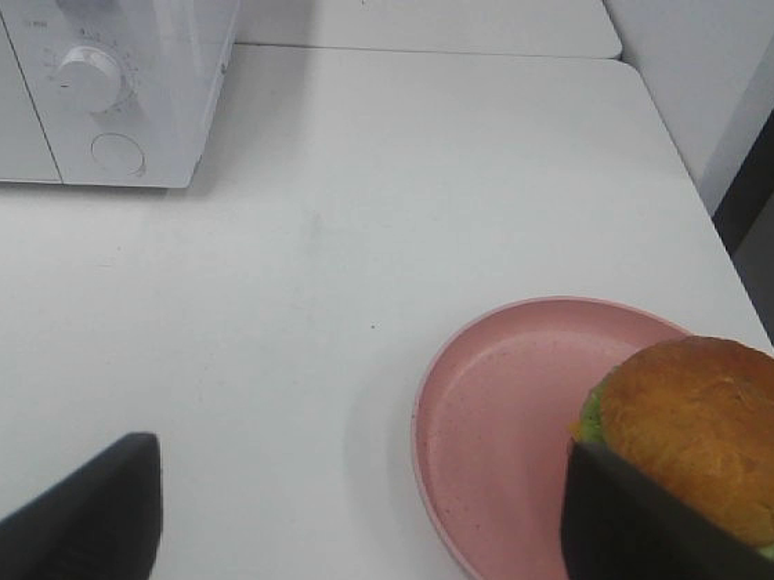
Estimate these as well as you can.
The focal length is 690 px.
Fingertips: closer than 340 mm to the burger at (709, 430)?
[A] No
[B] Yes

B

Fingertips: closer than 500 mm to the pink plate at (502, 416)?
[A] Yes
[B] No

A

